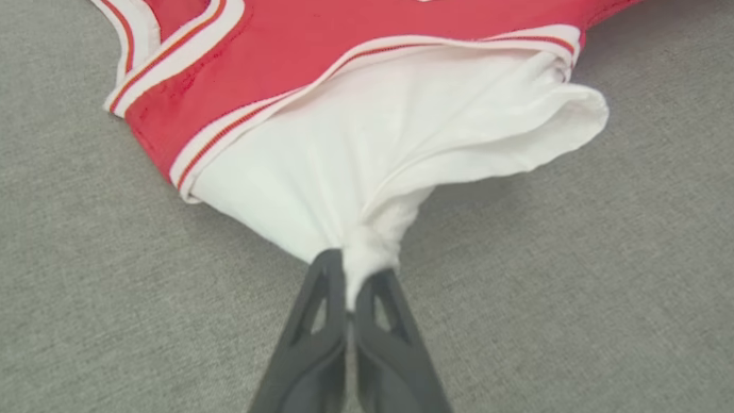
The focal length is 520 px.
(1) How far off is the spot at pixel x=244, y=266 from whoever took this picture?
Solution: From the viewpoint of this photo, the spot at pixel x=244, y=266 is 200 millimetres away.
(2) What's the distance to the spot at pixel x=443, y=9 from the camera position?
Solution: From the lens, the spot at pixel x=443, y=9 is about 282 millimetres away.
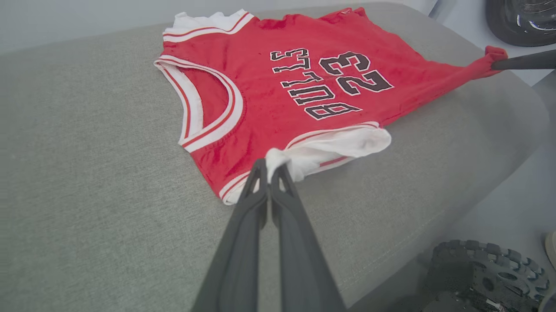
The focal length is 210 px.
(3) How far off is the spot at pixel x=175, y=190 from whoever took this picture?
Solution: From the viewpoint of this photo, the spot at pixel x=175, y=190 is 205 millimetres away.
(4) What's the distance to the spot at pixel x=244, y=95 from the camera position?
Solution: From the lens, the spot at pixel x=244, y=95 is about 277 millimetres away.
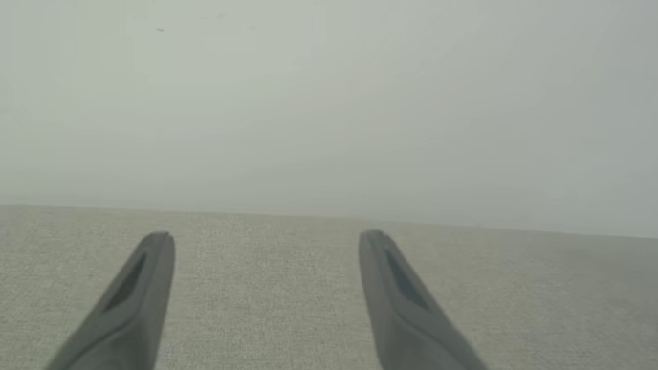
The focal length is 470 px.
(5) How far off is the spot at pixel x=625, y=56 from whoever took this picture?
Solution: From the viewpoint of this photo, the spot at pixel x=625, y=56 is 706 millimetres away.
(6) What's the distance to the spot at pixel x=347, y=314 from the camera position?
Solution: From the lens, the spot at pixel x=347, y=314 is about 339 millimetres away.
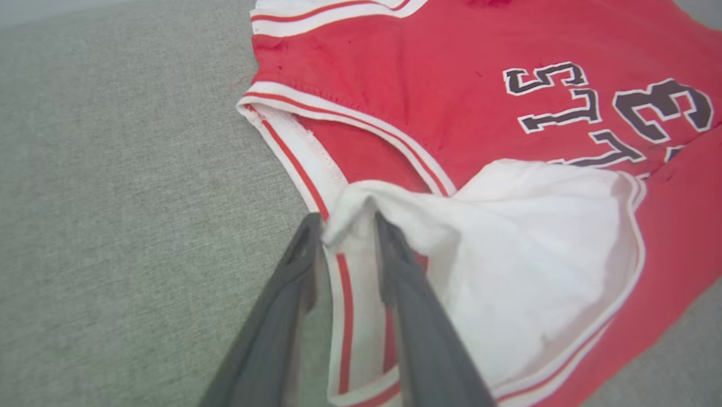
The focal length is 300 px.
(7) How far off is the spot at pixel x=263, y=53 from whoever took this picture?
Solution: From the viewpoint of this photo, the spot at pixel x=263, y=53 is 185 millimetres away.
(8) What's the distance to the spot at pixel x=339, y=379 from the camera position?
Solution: From the lens, the spot at pixel x=339, y=379 is about 112 millimetres away.
